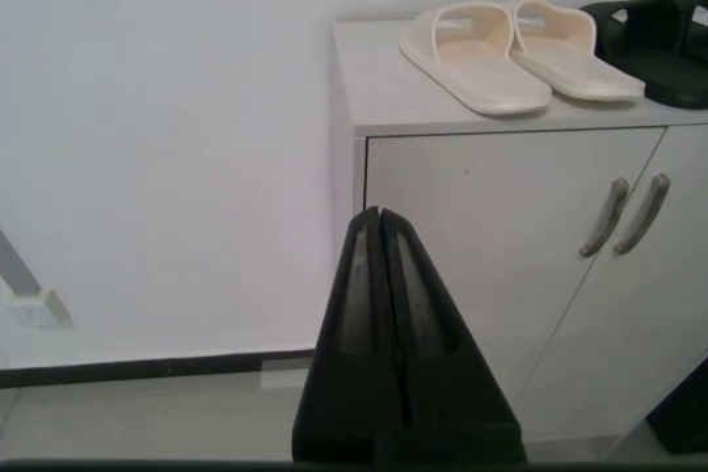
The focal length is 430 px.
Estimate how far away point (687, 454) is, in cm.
78.0
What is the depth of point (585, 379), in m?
0.56
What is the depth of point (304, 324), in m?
0.82
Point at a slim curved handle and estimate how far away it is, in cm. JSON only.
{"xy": [658, 189], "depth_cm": 34.1}
